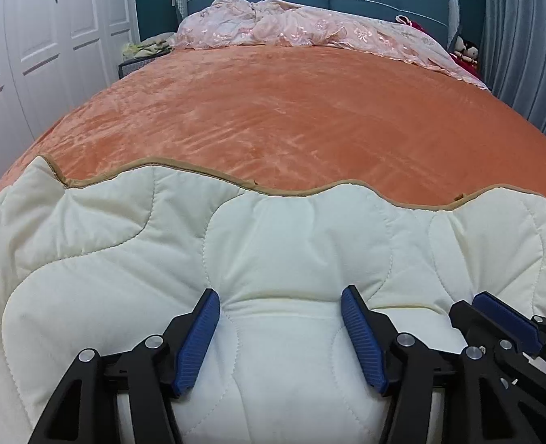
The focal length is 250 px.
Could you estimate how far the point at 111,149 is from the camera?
0.266m

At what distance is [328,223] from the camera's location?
0.130 m

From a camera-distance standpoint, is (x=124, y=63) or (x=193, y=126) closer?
(x=193, y=126)

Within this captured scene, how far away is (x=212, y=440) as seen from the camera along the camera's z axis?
0.177 feet

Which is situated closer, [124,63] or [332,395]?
[332,395]

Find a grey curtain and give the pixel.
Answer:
(541,46)

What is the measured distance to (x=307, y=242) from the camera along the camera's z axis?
0.412 feet

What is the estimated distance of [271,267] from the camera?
119 millimetres

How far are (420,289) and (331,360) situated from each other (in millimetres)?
64

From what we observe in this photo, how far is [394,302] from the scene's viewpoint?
10.7 centimetres

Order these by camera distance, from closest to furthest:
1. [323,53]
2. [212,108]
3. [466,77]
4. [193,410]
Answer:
[193,410] → [212,108] → [323,53] → [466,77]

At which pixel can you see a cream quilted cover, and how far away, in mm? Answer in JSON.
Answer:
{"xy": [299, 241], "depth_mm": 127}

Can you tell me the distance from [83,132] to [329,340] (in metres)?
0.473

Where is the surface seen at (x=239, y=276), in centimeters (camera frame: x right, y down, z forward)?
(-1.6, 2.6, 11.9)

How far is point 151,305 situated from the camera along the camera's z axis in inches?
3.91

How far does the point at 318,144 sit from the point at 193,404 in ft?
0.808

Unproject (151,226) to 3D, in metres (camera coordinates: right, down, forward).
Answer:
(-0.064, 0.002, 0.120)

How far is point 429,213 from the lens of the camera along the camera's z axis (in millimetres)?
140

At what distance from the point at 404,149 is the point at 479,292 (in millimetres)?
194

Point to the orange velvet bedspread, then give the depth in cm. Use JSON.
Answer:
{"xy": [299, 114], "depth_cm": 30.9}
